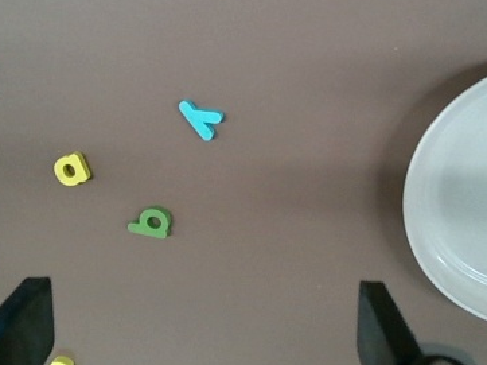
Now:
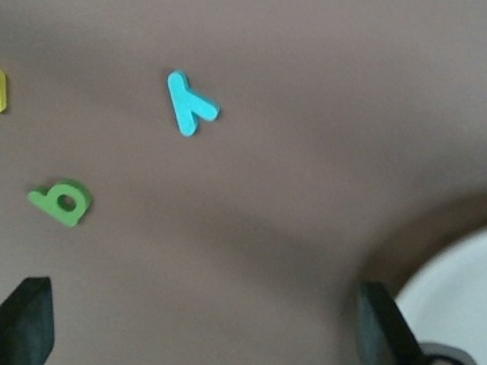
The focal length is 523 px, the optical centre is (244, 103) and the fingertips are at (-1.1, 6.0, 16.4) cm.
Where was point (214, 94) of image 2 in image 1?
[214, 103]
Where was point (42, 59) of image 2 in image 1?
[99, 133]
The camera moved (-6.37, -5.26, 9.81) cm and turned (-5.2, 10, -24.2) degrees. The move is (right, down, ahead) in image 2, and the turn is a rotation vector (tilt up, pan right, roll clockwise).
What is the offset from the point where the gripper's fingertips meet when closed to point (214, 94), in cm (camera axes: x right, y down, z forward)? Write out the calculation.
Same point in image 1: (214, 103)
Lens distortion: small
Without the rotation = (214, 103) rotated by (5.2, -10, 24.2) degrees = (136, 24)
Shift in x = 136 - 214 = -78 px
Pixels from centre = 136 - 244 = -108 px
Depth = (focal length * move right - pixels from centre * move ahead) / shift = (523 * (-6.37) - (-108) * 9.81) / (-78) = (-3331.51 - (-1059.48)) / (-78) = -2272.03 / (-78) = 29.1 cm
Right of the camera = (x - centre x) * depth / focal length = (214 - 244) * 29.1 / 523 = -1.7 cm
Down from the camera = (y - centre y) * depth / focal length = (94 - 103) * 29.1 / 523 = -0.5 cm
From the fingertips = (right, down, depth) - fingertips = (-1.7, -0.5, 29.1) - (-1.1, 6.0, 16.4) = (-0.6, -6.5, 12.7) cm
Between the fingers? no
